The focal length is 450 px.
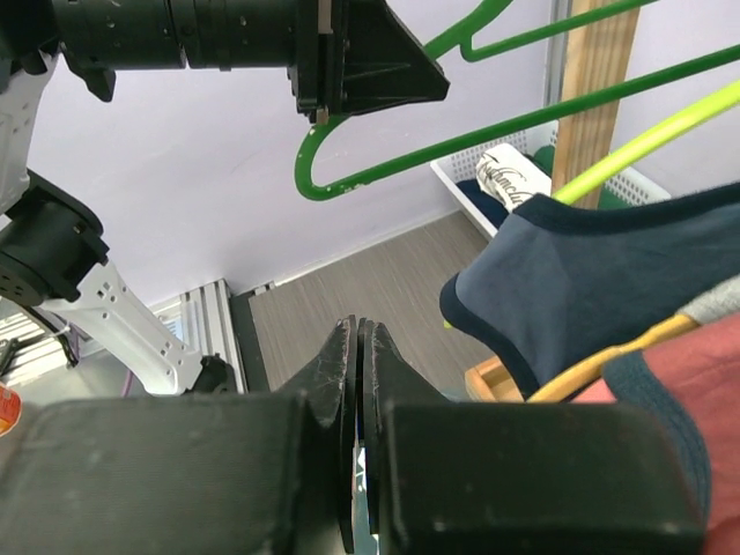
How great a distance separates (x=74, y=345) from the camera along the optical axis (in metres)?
0.83

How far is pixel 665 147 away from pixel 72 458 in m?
0.84

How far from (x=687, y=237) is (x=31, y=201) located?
0.50 m

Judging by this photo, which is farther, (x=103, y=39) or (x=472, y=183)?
(x=472, y=183)

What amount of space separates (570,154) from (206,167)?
1.905 feet

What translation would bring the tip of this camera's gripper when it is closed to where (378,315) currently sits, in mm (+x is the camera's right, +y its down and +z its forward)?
(14, 47, 618)

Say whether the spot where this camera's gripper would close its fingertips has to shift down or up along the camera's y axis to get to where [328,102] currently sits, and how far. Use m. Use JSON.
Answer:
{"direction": "up", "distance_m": 0.117}

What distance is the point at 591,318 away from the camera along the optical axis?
0.857 feet

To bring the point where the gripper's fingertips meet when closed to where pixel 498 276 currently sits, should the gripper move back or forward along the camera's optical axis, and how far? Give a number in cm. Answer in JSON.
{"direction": "forward", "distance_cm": 9.1}

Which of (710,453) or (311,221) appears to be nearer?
(710,453)

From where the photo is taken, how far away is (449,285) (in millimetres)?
267

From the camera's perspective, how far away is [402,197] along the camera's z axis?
3.051 ft

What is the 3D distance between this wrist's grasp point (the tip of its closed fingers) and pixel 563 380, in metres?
0.09

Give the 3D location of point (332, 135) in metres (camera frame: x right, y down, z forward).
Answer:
(-0.069, -0.245, 0.787)

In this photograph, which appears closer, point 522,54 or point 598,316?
point 598,316

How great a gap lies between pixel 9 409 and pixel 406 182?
80.4 cm

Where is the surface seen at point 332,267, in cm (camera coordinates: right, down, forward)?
(-7.5, -1.8, 86.8)

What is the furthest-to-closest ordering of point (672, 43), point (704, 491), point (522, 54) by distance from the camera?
point (522, 54) → point (672, 43) → point (704, 491)

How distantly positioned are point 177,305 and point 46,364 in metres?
0.25

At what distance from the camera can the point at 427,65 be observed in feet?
0.90

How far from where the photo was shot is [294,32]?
0.22 metres

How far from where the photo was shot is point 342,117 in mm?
279

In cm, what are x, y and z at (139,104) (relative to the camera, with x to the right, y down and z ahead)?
(-33.8, -25.1, 65.3)

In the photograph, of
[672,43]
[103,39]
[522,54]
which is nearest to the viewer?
[103,39]

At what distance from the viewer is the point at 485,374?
0.60 meters

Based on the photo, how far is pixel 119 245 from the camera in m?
0.78

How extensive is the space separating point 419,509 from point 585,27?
361 millimetres
